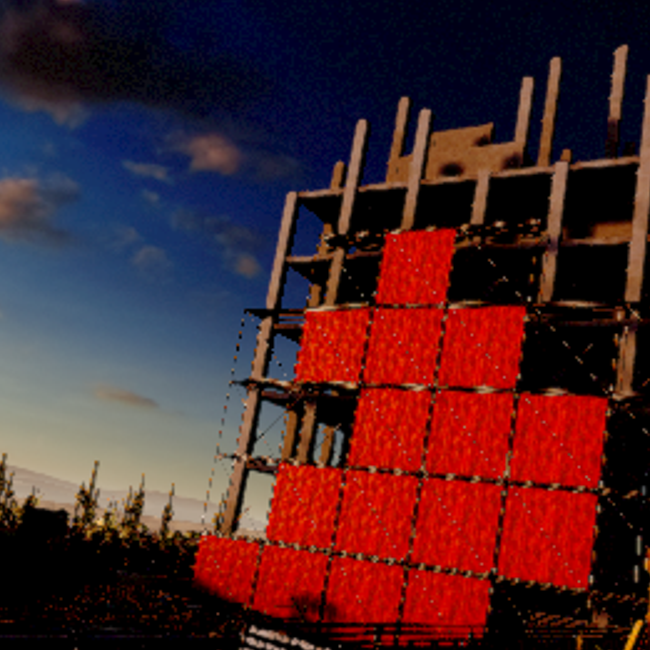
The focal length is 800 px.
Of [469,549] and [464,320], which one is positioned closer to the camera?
[469,549]

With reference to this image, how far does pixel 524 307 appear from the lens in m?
35.0

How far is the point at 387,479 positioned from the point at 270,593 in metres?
8.02

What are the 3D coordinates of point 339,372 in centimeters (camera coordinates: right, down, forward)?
(90, 242, 3919)

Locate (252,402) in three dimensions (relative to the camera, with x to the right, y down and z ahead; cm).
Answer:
(-378, 437, 4409)

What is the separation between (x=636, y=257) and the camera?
1378 inches

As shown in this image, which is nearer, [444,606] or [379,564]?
[444,606]

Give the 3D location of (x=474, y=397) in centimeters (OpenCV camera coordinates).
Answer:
(677, 326, 3483)

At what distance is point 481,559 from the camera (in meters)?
32.2

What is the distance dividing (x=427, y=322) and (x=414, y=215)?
7539 millimetres

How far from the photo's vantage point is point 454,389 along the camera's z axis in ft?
118

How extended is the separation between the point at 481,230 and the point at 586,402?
10428 mm

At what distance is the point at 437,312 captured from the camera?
37356 mm

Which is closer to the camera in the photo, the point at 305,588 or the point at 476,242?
the point at 305,588

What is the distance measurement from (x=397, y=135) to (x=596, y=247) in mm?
17340

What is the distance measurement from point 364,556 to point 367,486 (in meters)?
3.17

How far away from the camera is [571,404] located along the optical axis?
3234cm

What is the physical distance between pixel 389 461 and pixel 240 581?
31.9ft

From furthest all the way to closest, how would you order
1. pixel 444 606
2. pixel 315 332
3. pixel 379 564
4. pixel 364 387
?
pixel 315 332
pixel 364 387
pixel 379 564
pixel 444 606

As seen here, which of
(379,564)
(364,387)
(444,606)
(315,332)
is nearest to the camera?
(444,606)

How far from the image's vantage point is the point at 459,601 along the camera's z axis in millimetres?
32082

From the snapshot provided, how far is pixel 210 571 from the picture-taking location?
129ft

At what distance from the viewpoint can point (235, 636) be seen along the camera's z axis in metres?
30.6
